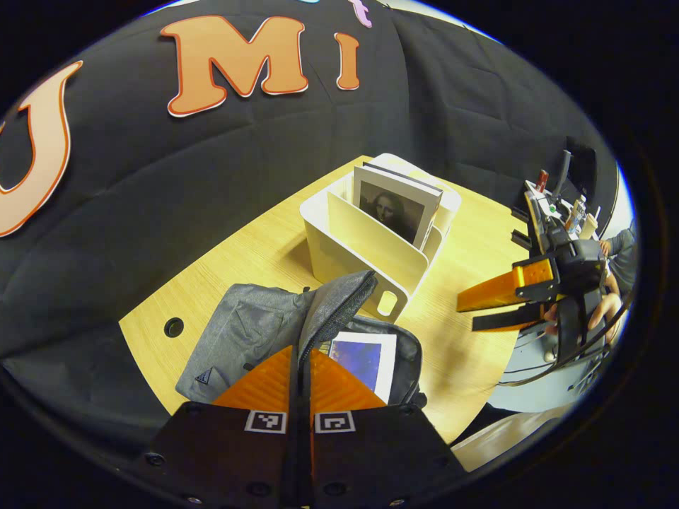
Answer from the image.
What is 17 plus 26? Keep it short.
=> It's 43.
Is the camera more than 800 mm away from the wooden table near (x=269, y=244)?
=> No.
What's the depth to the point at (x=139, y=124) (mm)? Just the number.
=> 196
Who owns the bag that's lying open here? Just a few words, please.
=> Can't tell from the photo.
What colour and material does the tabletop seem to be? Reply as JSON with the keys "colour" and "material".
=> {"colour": "light yellowish brown", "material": "wood or wood-effect"}
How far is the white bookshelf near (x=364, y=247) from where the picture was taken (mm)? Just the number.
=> 473
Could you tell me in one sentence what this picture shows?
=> A robot gripper with orange fingers reaches over a grey bag on a table, next to a cream container holding a picture of a woman, with dark cloth and big letters behind.
